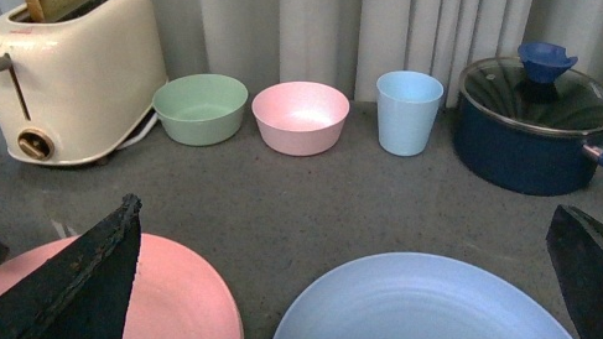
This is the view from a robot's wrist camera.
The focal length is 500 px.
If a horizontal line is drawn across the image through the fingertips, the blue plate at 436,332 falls below it.
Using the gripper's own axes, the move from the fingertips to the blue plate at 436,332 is 0.097 metres to the right, 0.270 metres down and 0.166 metres forward.
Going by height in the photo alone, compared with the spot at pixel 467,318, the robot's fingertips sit higher.
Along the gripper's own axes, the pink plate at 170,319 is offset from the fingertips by 0.108 metres to the left, 0.259 metres down and 0.168 metres forward.
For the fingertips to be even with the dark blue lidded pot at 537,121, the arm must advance 0.338 metres.
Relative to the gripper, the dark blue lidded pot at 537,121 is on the right.
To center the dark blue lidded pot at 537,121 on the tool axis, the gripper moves 0.225 metres to the right and 0.184 metres down.
